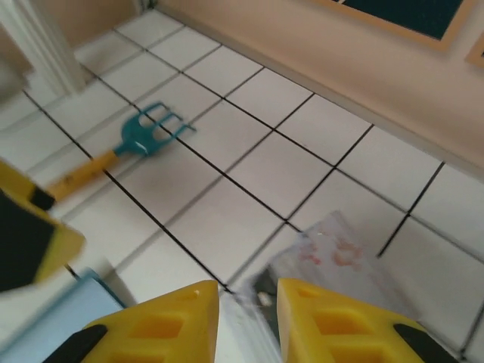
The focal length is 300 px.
Give the horizontal offset in the image from the fingertips to the teal hand fork.
A. right 5 inches
B. left 5 inches
Answer: B
Can you tell how far the teal hand fork is from the camera?
A. 15 inches
B. 7 inches
Answer: A
